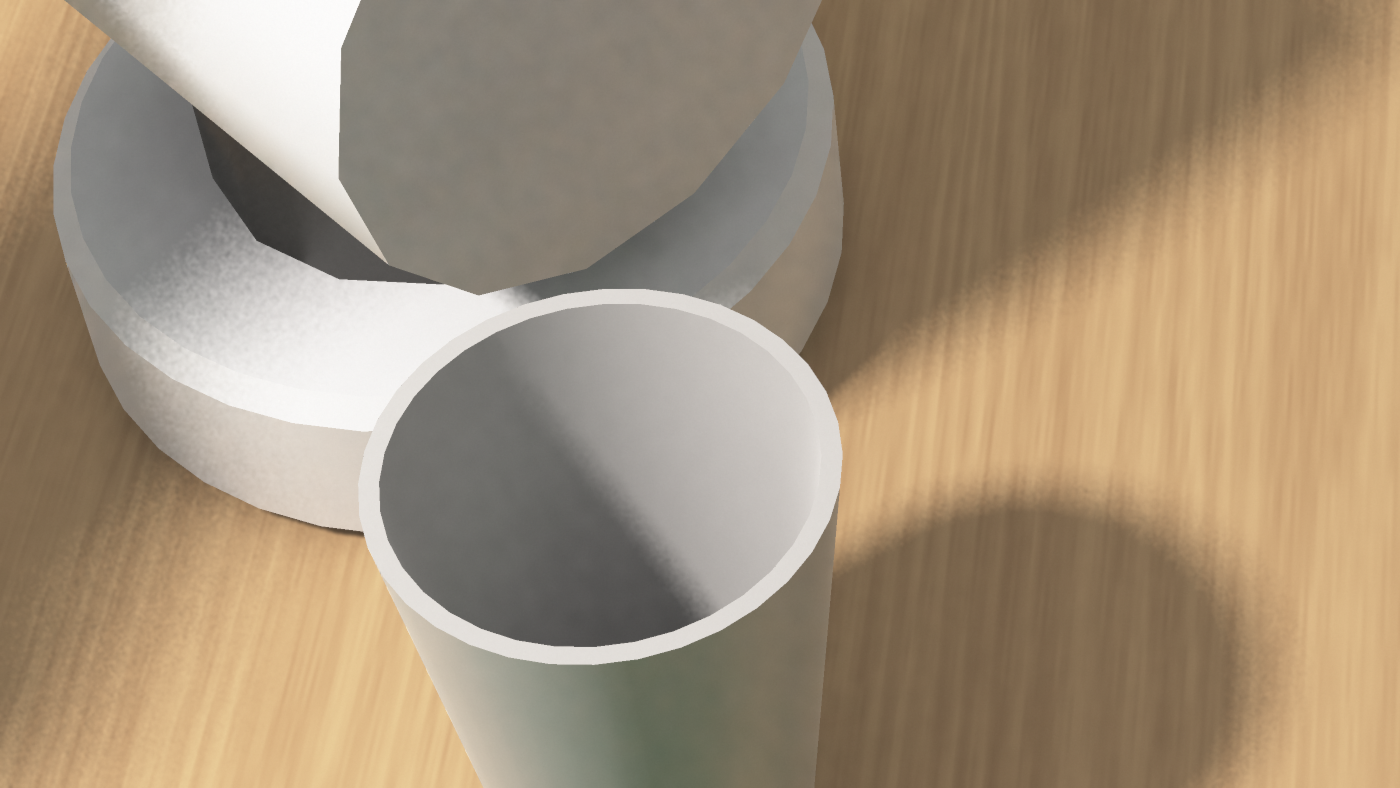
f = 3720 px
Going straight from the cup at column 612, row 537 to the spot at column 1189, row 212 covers 14.2 centimetres.
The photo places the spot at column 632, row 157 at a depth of 59.4 centimetres.
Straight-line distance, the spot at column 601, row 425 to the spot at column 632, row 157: 5.4 centimetres.
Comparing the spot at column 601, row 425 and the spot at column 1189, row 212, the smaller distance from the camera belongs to the spot at column 601, row 425.
